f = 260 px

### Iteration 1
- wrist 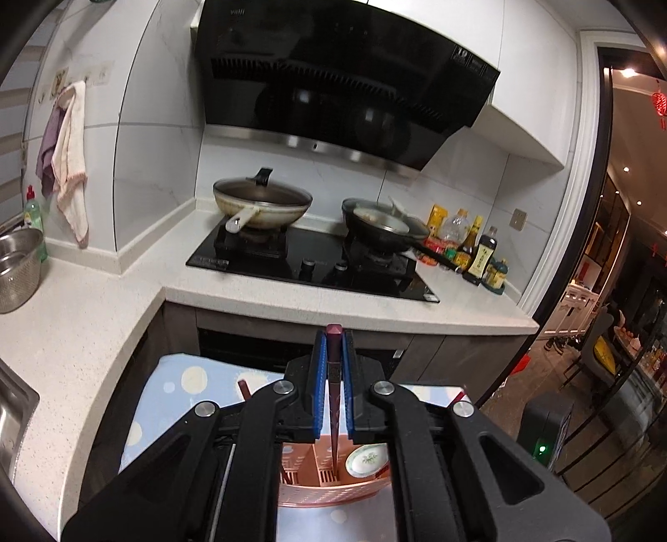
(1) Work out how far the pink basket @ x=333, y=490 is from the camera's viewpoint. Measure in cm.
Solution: 18.7
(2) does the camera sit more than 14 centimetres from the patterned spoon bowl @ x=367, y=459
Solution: Yes.

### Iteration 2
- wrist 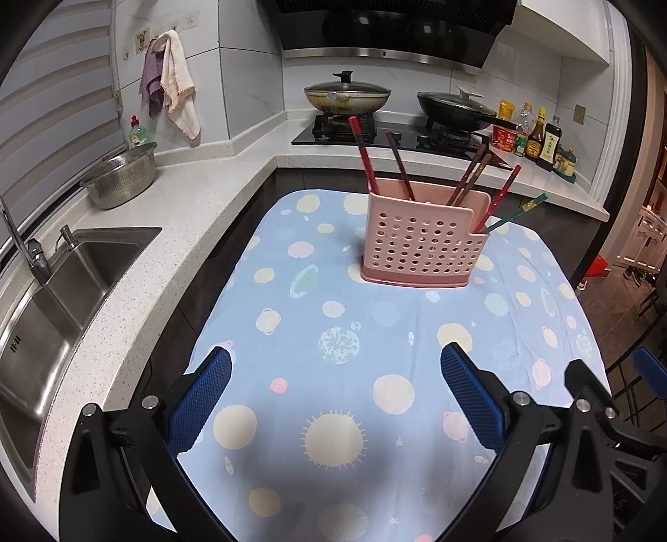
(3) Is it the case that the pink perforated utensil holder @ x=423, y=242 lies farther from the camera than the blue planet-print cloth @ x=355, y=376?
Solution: Yes.
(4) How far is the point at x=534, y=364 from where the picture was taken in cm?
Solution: 27.0
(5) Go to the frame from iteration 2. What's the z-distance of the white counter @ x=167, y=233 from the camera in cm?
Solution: 39.1
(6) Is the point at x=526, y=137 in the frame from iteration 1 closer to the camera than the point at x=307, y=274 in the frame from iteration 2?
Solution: No.
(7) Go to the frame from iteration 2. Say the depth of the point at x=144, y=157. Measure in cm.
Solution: 50.0
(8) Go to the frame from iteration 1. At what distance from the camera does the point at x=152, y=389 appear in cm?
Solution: 33.1
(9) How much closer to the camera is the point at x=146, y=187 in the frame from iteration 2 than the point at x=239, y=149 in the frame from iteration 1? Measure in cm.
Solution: 34.6
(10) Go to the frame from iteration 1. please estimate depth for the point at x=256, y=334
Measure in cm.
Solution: 60.6
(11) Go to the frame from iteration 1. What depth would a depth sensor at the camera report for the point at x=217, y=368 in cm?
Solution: 40.7
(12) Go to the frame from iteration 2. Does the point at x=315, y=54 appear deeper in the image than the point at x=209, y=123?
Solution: Yes.
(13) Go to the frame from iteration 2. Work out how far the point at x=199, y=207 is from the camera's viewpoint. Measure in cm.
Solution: 45.6
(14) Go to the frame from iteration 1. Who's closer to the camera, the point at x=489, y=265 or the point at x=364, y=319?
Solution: point at x=364, y=319
